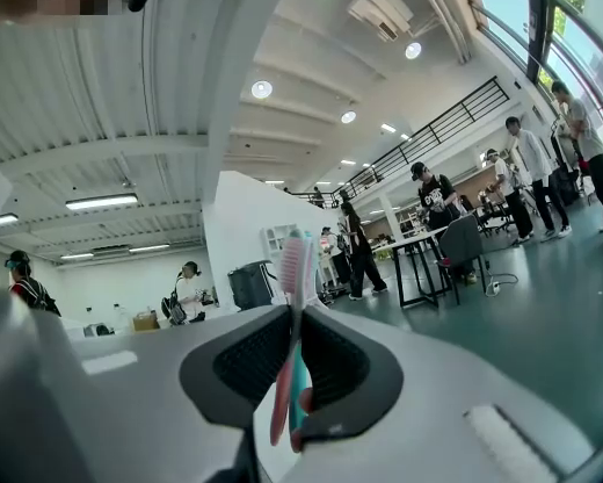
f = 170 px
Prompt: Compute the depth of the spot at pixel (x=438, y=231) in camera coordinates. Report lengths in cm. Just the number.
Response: 156.1

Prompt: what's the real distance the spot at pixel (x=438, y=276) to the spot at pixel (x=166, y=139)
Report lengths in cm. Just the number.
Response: 405.3

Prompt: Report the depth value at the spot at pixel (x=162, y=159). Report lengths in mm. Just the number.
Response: 1736

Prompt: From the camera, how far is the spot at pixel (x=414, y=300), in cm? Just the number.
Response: 178.3

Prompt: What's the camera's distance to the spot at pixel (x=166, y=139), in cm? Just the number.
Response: 139.2

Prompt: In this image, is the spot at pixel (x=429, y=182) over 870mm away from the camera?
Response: Yes.

